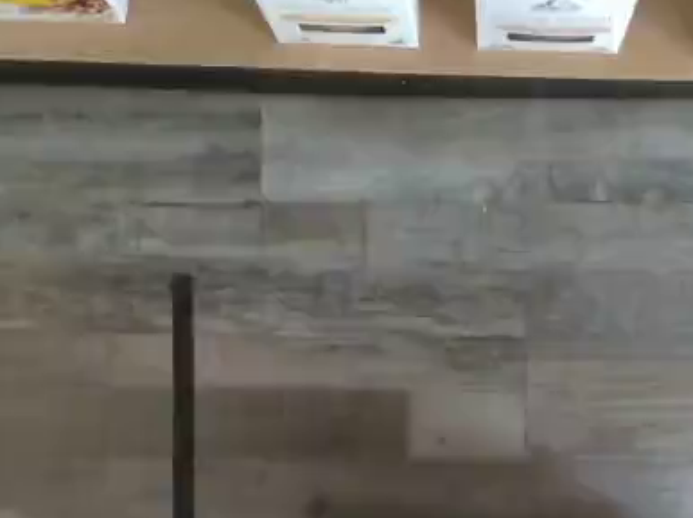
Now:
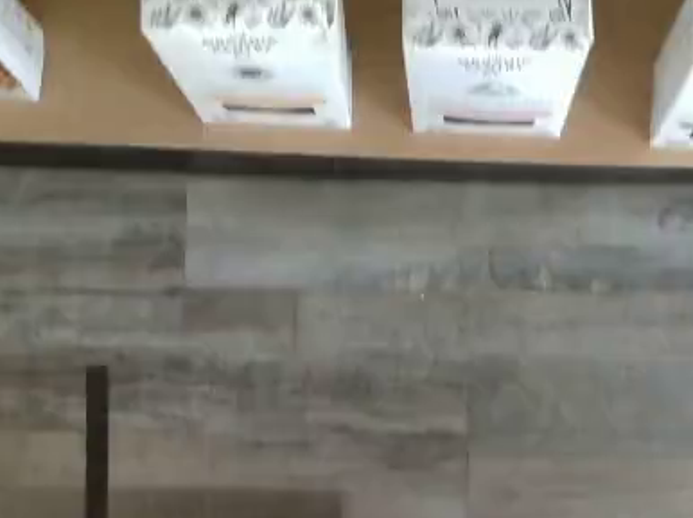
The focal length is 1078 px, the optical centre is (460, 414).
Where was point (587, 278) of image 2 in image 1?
[641, 191]
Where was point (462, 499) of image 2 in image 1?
[521, 399]
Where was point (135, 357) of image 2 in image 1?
[216, 266]
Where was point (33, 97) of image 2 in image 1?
[121, 20]
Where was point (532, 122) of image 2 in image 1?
[591, 38]
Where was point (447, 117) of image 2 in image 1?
[511, 34]
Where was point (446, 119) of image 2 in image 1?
[509, 35]
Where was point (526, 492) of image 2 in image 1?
[581, 392]
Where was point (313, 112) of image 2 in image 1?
[383, 30]
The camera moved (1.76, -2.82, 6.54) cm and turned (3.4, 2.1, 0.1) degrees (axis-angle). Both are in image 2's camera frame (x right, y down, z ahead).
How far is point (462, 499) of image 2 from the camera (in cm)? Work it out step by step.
In image 1: (521, 399)
Lens distortion: small
Without the rotation = (521, 399) rotated by (-3.4, -2.1, -0.1) degrees = (481, 463)
Shift in y = 463 − 499 = -36 px
Pixels from centre = 463 − 414 = 49 px
Depth = (focal length × move down − pixels from centre × move ahead) ÷ shift = (1078 × (-2.82) − 49 × 6.54) ÷ (-36) = (-3039.96 − 320.46) ÷ (-36) = -3360.42 ÷ (-36) = 93.3 cm
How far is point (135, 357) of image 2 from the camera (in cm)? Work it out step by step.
In image 1: (216, 266)
Lens distortion: small
Without the rotation = (216, 266) rotated by (-3.4, -2.1, -0.1) degrees = (176, 330)
Shift in x = 176 − 135 = 41 px
Pixels from centre = 176 − 460 = -284 px
Depth = (focal length × move right − pixels from centre × move ahead) ÷ shift = (1078 × 1.76 − (-284) × 6.54) ÷ 41 = (1897.28 − (-1857.36)) ÷ 41 = 3754.64 ÷ 41 = 91.6 cm
